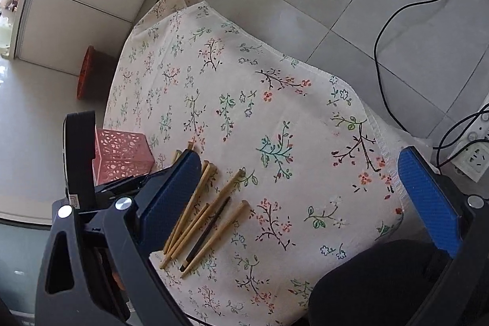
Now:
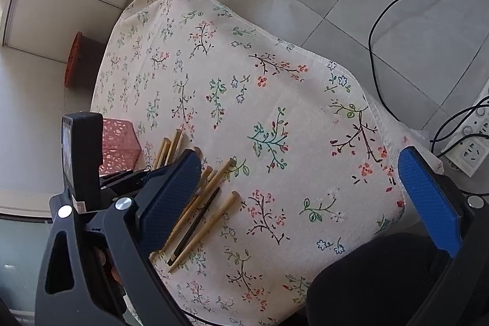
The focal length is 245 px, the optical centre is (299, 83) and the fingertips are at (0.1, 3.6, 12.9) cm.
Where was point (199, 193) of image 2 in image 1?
[211, 202]
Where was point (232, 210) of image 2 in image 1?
[242, 218]
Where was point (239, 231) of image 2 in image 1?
[248, 238]
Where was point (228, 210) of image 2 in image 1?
[238, 218]
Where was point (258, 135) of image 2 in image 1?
[265, 147]
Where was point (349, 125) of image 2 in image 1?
[349, 137]
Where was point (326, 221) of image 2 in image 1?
[329, 228]
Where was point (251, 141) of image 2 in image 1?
[259, 153]
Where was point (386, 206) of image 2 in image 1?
[385, 212]
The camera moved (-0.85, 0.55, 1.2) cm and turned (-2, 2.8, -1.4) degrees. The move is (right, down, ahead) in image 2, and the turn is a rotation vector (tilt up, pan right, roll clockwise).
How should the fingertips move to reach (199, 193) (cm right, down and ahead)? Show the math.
Same point in image 1: (211, 202)
Lens distortion: too large to triangulate
Depth by eye ≈ 24.4 cm
Right of the camera ≈ -11.5 cm
Down from the camera ≈ 12.7 cm
From the fingertips = (right, down, depth) - fingertips = (-11.5, 12.7, 24.4) - (0.1, 3.6, 12.9) = (-11.6, 9.1, 11.5) cm
Would closing now pinch that exact spot? no
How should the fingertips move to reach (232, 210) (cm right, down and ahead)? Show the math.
Same point in image 1: (242, 218)
Lens distortion: too large to triangulate
Depth by eye ≈ 21.9 cm
Right of the camera ≈ -6.8 cm
Down from the camera ≈ 13.0 cm
From the fingertips = (right, down, depth) - fingertips = (-6.8, 13.0, 21.9) - (0.1, 3.6, 12.9) = (-6.9, 9.4, 9.0) cm
Would closing now pinch that exact spot? no
